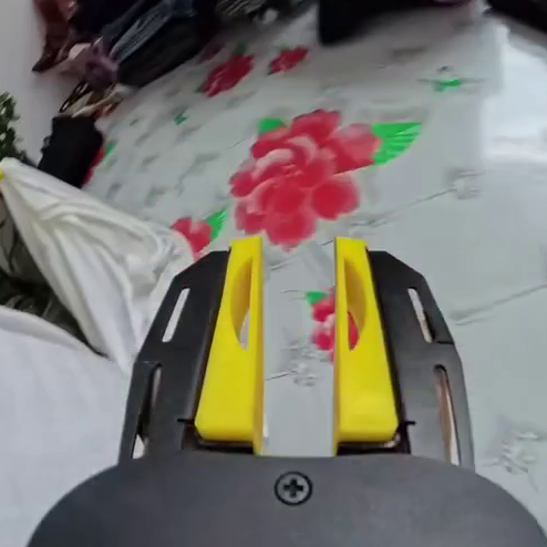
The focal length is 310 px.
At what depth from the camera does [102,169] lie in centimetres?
72.7

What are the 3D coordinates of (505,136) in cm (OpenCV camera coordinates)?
(23.7, -13.4, 24.4)

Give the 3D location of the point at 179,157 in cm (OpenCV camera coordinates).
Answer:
(-17.1, -20.7, 52.4)

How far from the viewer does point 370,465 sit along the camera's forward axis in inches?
1.90

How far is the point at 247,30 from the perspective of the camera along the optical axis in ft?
2.075

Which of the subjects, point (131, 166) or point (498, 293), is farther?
point (131, 166)

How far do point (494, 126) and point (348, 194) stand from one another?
0.583ft

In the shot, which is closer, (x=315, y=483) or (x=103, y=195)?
(x=315, y=483)

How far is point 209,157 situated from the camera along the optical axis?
473mm

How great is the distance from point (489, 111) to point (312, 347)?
313 millimetres

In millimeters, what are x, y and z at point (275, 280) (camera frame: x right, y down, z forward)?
(2, 8, 326)

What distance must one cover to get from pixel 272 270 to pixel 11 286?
156.6 centimetres

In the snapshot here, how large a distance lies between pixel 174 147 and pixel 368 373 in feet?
1.941

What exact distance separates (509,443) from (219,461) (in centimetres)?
23.8

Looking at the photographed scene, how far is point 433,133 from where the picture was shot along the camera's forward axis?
289 mm

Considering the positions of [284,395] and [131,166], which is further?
[131,166]

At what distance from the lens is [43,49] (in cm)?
107.2

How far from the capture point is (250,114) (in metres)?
0.465

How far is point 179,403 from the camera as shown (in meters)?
0.066

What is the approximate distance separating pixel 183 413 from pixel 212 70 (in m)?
0.767

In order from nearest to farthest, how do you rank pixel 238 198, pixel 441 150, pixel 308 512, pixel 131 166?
pixel 308 512
pixel 441 150
pixel 238 198
pixel 131 166

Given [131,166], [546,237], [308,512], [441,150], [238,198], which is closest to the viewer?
[308,512]

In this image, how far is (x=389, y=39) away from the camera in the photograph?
1.236ft
